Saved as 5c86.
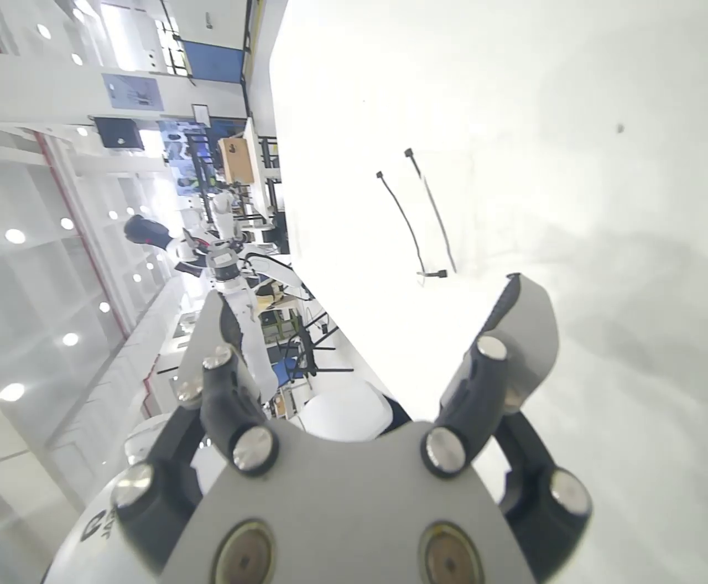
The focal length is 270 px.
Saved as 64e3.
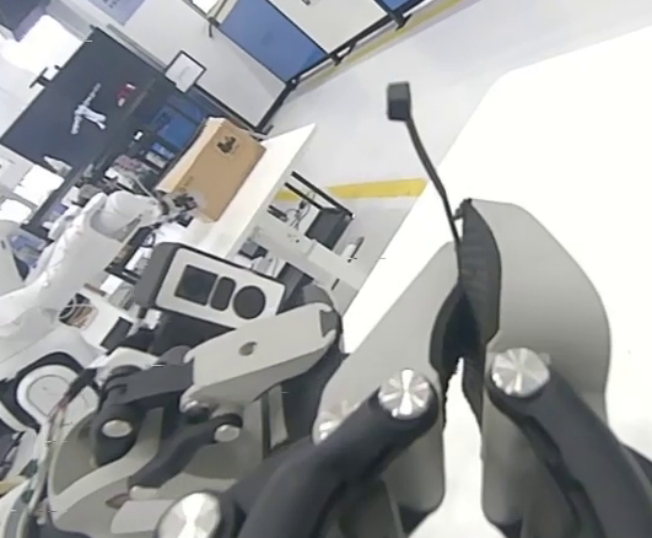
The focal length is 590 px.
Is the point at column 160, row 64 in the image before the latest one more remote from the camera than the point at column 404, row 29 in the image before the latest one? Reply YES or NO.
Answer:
YES
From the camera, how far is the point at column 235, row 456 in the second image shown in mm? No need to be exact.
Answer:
approx. 216mm
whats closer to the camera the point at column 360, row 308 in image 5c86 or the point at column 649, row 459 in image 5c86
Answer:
the point at column 649, row 459 in image 5c86
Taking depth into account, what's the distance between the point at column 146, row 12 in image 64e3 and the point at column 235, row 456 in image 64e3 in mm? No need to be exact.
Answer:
approx. 5476mm
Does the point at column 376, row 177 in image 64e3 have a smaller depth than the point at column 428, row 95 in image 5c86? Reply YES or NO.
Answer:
NO
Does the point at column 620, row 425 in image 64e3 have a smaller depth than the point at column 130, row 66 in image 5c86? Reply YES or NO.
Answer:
YES
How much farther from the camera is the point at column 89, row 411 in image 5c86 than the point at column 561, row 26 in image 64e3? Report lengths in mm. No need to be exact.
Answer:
1708mm
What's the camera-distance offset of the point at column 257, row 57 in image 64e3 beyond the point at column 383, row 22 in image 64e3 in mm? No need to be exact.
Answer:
approx. 1383mm
